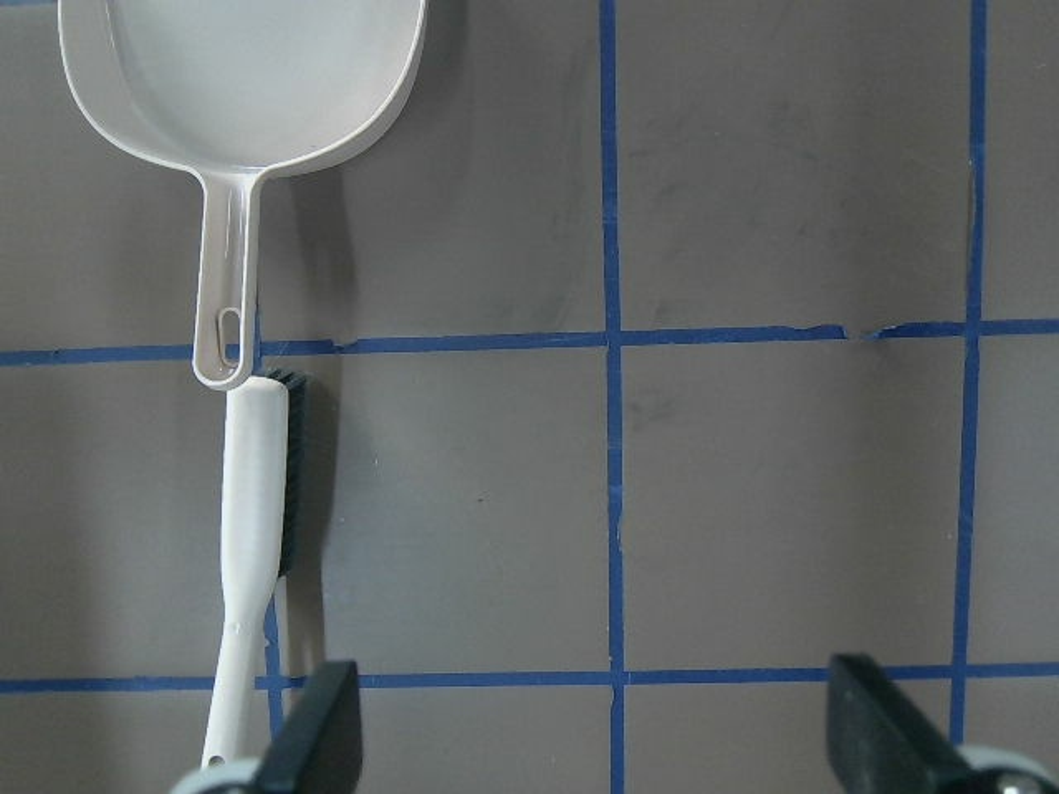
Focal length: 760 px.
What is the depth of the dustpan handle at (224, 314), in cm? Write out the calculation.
Actual size ≈ 12.9 cm
Edges: (222, 389), (229, 179)
Apparent size = √((229 - 222)² + (389 - 179)²) = 210 px
Depth = focal length · actual size / apparent size = 760 · 12.9 / 210 = 46.7 cm
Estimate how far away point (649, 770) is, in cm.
54.6
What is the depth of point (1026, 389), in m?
0.510
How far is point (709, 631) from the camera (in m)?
0.534
